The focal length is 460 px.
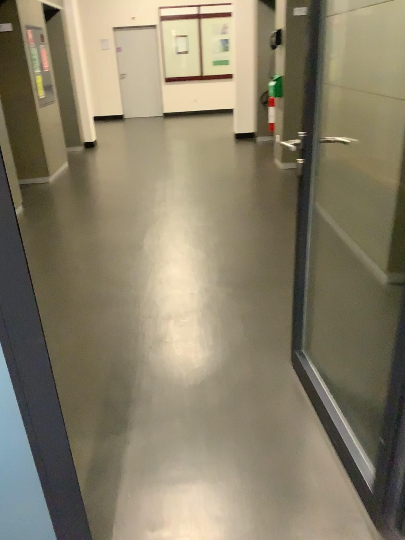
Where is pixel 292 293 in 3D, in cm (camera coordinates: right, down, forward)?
(40, 10, 201)

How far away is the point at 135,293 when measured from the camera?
2.97 metres

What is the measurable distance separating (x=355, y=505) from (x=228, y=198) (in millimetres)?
3587

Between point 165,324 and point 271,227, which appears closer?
point 165,324

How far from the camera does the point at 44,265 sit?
3.47 metres

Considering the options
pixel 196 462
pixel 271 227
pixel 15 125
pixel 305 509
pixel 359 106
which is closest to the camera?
pixel 305 509

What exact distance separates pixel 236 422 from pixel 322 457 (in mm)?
361

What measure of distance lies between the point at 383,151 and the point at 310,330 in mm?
1366

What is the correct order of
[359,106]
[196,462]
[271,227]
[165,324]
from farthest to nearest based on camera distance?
[271,227] → [359,106] → [165,324] → [196,462]

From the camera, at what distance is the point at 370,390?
2027 mm

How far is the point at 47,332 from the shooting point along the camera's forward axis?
2612 millimetres

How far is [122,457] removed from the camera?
175 cm

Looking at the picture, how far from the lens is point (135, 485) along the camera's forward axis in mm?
1631

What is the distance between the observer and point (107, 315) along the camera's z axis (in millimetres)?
2736

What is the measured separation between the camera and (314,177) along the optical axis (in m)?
1.76

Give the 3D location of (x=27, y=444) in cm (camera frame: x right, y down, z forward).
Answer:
(-42, 42, 110)

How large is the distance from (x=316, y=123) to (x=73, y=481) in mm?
1378

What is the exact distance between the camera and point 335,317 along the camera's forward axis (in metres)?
2.62

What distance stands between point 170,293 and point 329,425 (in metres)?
1.44

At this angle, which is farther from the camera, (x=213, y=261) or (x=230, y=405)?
(x=213, y=261)

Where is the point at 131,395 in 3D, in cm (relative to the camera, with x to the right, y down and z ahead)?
(-32, 56, 207)

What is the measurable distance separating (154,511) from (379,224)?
2211 mm

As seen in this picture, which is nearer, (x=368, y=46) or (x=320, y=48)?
(x=320, y=48)
